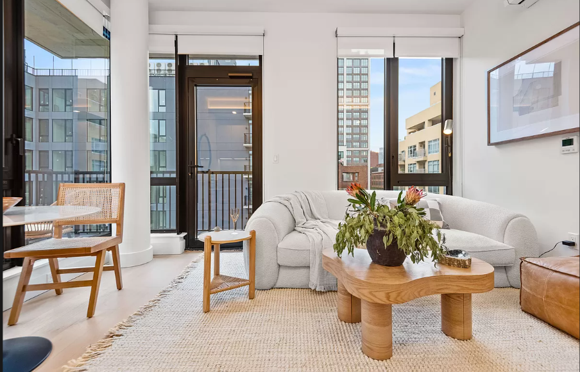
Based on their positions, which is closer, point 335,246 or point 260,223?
point 335,246

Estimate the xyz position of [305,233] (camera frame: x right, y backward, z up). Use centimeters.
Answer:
(12, -228, -39)

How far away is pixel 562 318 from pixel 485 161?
1923 mm

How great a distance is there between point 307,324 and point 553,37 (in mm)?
2673

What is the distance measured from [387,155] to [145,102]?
2.85 m

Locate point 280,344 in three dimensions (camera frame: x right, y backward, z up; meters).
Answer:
(-0.05, -1.43, -0.82)

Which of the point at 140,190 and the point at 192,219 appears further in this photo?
the point at 192,219

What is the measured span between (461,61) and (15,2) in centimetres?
428

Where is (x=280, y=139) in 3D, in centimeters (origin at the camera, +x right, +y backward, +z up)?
(-11, -334, 55)

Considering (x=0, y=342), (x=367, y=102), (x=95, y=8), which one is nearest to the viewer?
(x=0, y=342)

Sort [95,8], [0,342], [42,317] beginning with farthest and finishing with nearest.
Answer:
1. [95,8]
2. [42,317]
3. [0,342]

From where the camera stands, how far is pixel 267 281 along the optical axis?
211cm

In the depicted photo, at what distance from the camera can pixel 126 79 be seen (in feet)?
9.23

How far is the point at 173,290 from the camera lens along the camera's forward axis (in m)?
2.14

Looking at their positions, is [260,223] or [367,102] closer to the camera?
[260,223]

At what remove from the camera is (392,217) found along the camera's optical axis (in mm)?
1349

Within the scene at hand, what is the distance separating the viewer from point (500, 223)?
7.16 feet

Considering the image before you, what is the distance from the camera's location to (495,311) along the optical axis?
5.75ft

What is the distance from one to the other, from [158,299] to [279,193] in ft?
5.80

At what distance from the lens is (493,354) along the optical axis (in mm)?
1332

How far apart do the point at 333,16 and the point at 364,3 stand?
0.37 meters

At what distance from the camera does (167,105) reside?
11.0 ft

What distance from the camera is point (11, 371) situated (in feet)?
4.02
